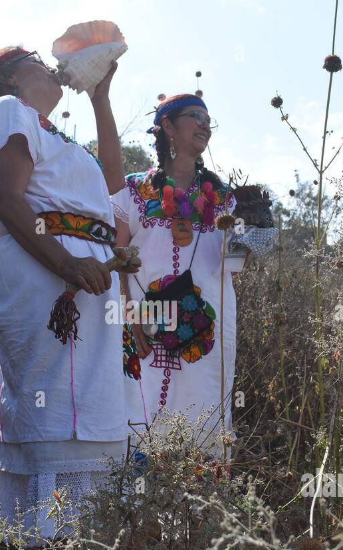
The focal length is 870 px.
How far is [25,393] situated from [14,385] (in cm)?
6

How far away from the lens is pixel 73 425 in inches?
98.8

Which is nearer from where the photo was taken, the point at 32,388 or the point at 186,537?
the point at 186,537

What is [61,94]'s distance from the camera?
297 cm

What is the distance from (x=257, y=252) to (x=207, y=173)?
0.50 meters

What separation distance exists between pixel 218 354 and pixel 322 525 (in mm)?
1303

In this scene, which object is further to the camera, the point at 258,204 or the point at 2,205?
the point at 258,204

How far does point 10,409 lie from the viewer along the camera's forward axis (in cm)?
258

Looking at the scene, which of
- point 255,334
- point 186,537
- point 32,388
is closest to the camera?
point 186,537

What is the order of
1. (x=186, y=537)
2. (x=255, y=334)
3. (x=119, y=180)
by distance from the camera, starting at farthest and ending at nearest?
(x=255, y=334) > (x=119, y=180) > (x=186, y=537)

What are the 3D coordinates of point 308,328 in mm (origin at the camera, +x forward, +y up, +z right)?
(4669, -285, 729)

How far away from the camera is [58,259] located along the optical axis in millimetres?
2531

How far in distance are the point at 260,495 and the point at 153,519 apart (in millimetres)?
1007

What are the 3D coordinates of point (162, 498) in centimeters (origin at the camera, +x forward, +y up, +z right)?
(204, -53, -2)

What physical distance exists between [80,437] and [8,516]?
0.33m

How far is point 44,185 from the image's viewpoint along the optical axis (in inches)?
106

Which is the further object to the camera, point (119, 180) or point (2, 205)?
point (119, 180)

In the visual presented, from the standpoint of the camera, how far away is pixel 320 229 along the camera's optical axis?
286cm

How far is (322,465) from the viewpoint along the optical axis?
235cm

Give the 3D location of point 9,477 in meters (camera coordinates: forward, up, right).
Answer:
(2.60, -0.62, -0.49)

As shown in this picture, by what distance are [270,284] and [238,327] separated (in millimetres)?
435

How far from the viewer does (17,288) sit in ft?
8.59

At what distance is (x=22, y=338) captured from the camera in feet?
8.50
